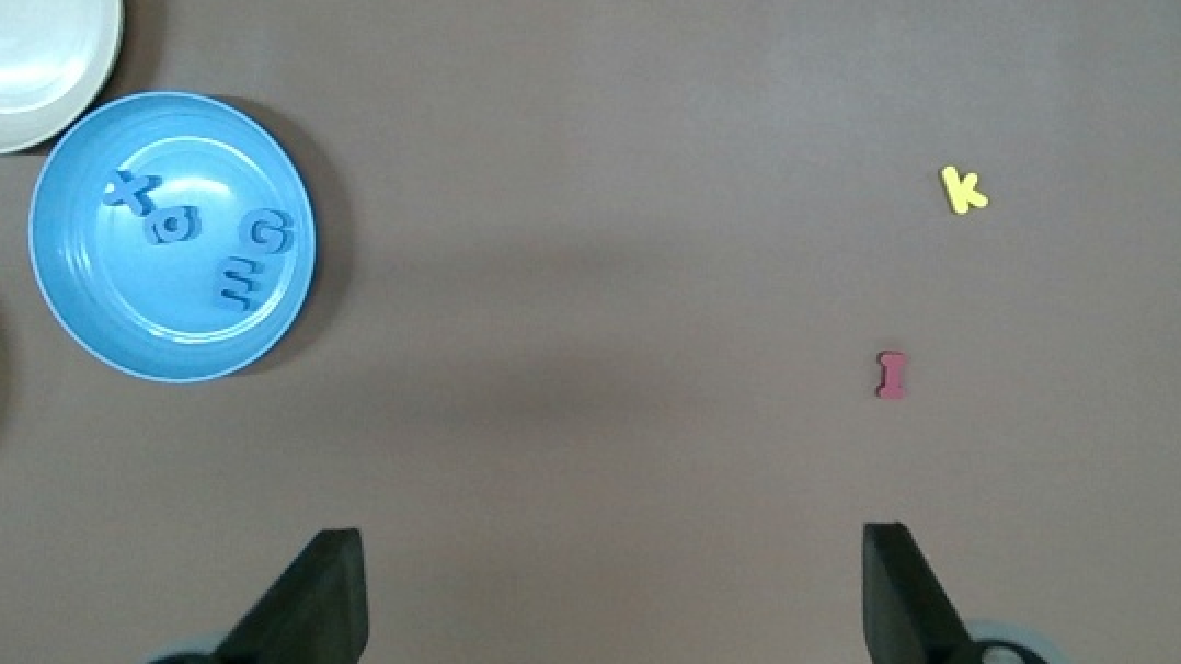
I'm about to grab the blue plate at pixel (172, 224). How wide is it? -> 19.7 centimetres
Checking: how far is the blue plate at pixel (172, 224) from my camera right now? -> 58.7 centimetres
